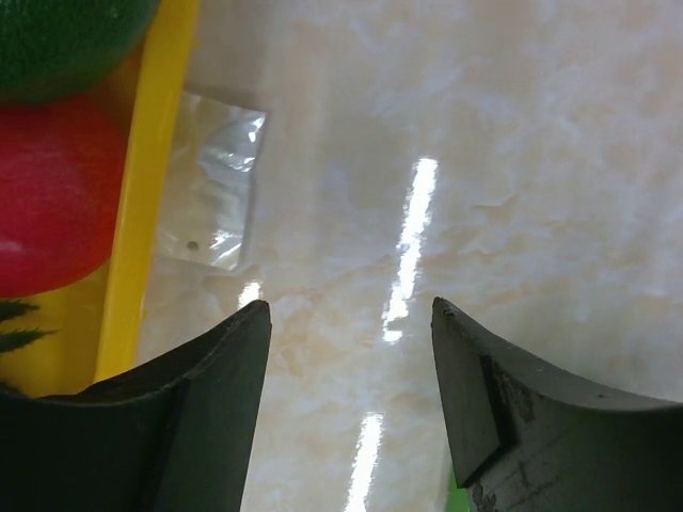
I want to know how far the surface at x=88, y=345 is from the surface at x=263, y=121. roughly 5.6 inches
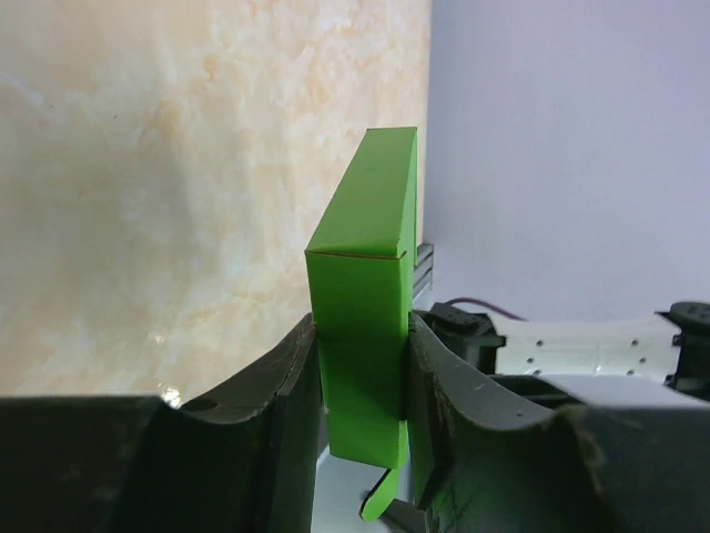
I want to know how far the surface at x=437, y=39 is from the surface at x=408, y=399. roughly 28.7 inches
